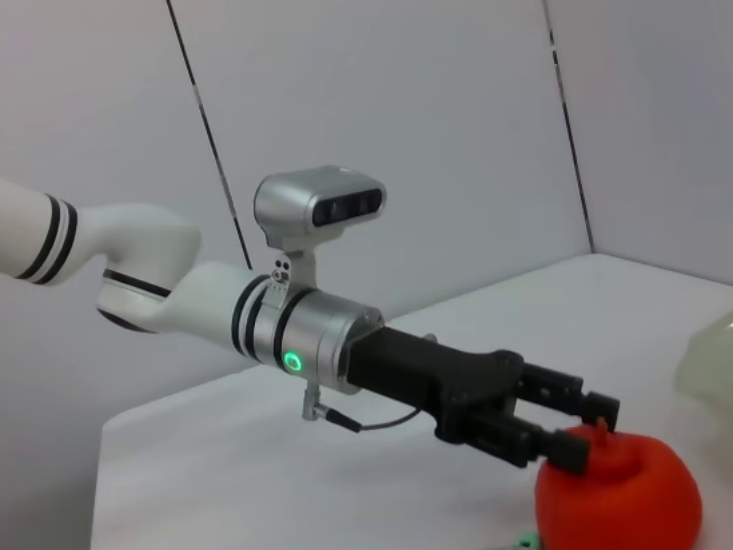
Quick one: the orange located at column 622, row 499 nearer the lens than pixel column 682, row 381? Yes.
How much is the distance from the orange located at column 622, row 499 to pixel column 652, row 421? Measure in mm. 174
How much more remote from the camera is pixel column 75, row 450 than pixel column 315, row 370? Measure in mm. 384
Pixel column 122, row 365 is how far from the camera? Measure in mm. 881
